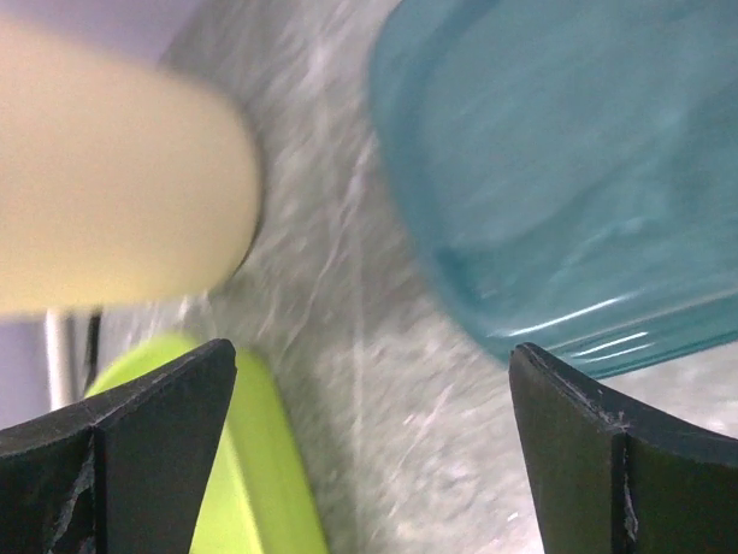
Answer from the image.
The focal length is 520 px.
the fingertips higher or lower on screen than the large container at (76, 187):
lower
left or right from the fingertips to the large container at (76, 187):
left
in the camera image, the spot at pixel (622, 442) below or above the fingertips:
below
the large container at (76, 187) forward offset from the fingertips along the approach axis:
18.6 centimeters
